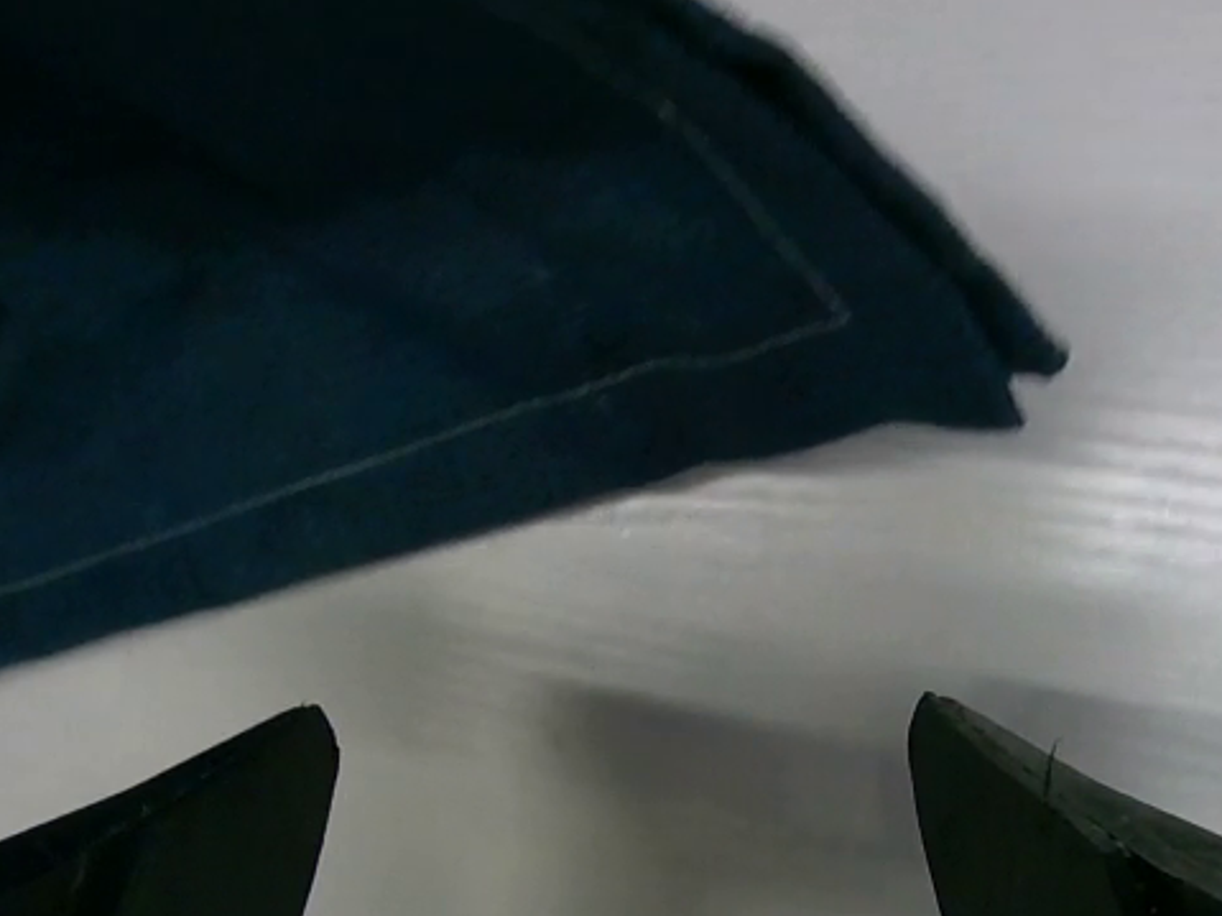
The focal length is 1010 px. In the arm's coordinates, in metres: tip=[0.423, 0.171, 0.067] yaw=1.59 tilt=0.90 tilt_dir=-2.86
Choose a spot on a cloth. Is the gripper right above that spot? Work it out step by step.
Cloth: pixel (251, 284)
Spot straight below the gripper: (685, 701)
Gap right in the picture: about -0.087 m
Gap up in the picture: about 0.082 m
Picture right, in the arm's axes = (cos(yaw), sin(yaw)) = (cos(1.59), sin(1.59)) = (-0.019, 1.000)
Picture up, in the arm's axes = (-sin(yaw), cos(yaw)) = (-1.000, -0.019)
Move = gap right * picture right + gap up * picture up = -0.087 * (-0.019, 1.000) + 0.082 * (-1.000, -0.019) = (-0.080, -0.089) m
New position = tip + move = (0.423, 0.171) + (-0.080, -0.089) = (0.343, 0.082) m
Distance to move = sqrt((-0.080)^2 + (-0.089)^2) = 0.120 m
Lined up (within 0.02 m)? 0.120 >= 0.02, so no
